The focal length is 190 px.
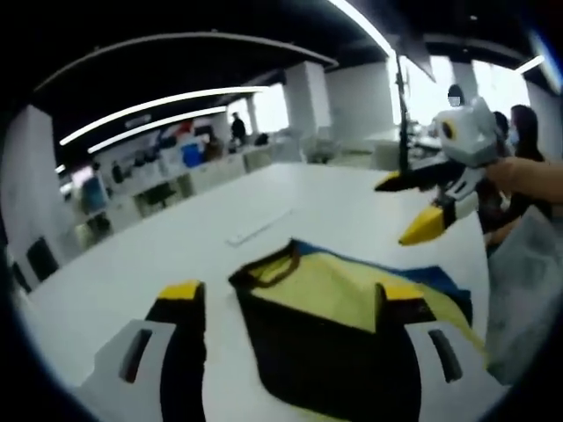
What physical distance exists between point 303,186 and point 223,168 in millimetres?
1844

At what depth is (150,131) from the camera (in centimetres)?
533.7

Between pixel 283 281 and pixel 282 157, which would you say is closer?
pixel 283 281

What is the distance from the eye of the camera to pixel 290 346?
184mm

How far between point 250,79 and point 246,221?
5453 millimetres

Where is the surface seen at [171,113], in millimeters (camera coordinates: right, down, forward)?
(-4142, -3246, 5095)

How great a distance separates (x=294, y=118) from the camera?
4.425 meters

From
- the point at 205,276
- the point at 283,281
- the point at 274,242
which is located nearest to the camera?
the point at 283,281

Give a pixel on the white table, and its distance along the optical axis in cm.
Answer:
(158, 264), 40.6 cm

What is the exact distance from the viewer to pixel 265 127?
6113 millimetres

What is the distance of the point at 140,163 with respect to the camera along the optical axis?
4.307 meters

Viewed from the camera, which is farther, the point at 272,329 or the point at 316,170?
the point at 316,170

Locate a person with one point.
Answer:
(528, 132)

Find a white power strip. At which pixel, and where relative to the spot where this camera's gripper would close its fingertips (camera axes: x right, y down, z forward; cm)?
(259, 227), offset (-7.8, 1.1, 40.2)

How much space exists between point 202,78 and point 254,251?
4759mm

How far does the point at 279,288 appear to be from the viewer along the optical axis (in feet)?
0.995

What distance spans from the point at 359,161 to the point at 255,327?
14.209 feet

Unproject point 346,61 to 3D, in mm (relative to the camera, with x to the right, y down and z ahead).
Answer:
(1555, -3859, 3764)

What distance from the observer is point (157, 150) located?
492.7cm

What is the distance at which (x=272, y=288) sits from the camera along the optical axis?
0.998 feet
